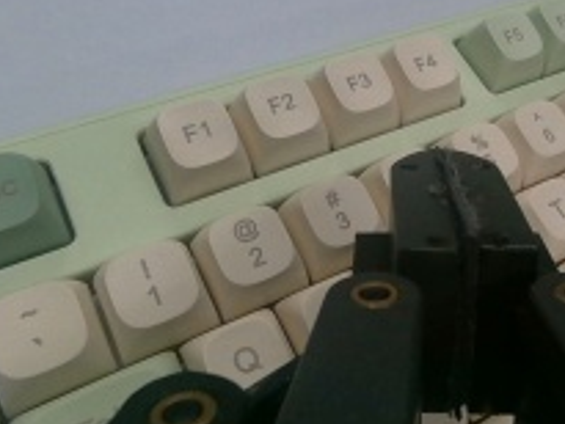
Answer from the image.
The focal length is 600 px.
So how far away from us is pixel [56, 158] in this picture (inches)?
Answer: 5.1 inches
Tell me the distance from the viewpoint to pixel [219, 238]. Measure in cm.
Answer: 11.4 centimetres
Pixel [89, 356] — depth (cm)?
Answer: 10.5 centimetres
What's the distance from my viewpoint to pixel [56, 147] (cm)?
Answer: 13.1 centimetres
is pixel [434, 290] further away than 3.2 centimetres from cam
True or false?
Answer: true
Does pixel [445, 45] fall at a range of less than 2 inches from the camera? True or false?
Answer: false
